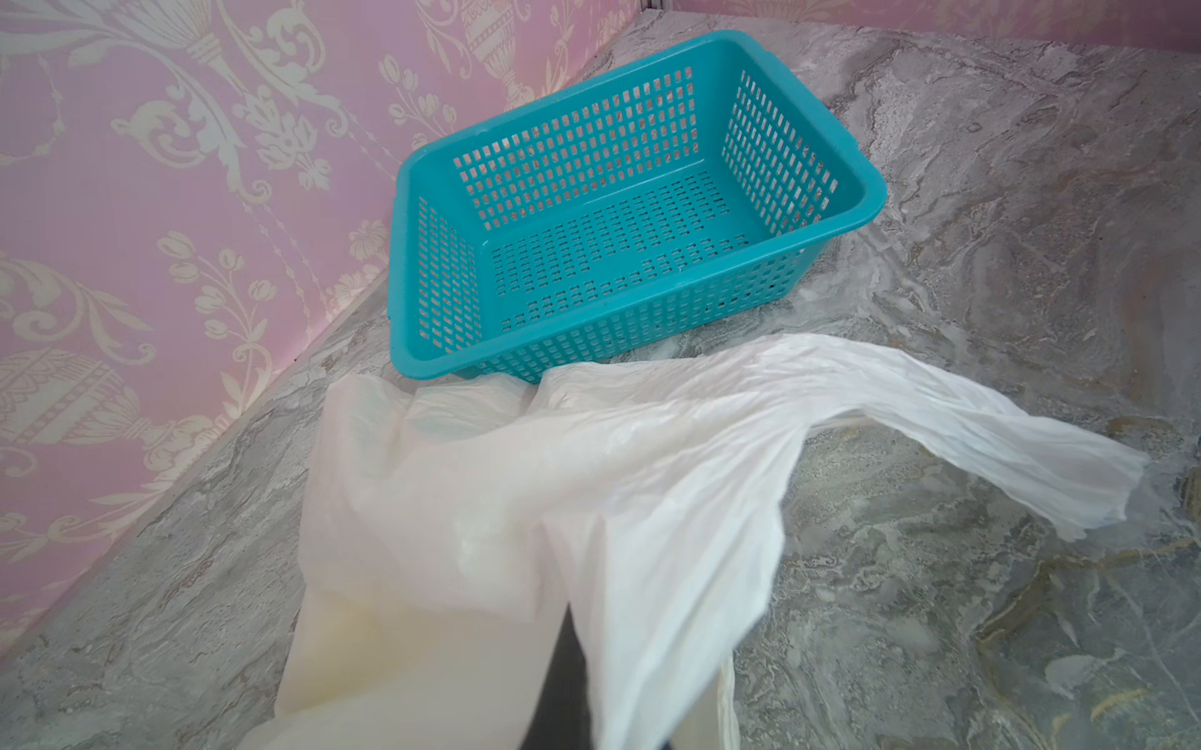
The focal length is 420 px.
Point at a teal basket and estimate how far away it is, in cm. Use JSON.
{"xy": [640, 207], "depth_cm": 45.9}
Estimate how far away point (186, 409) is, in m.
0.43
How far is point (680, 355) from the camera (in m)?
0.37
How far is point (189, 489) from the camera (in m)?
0.42
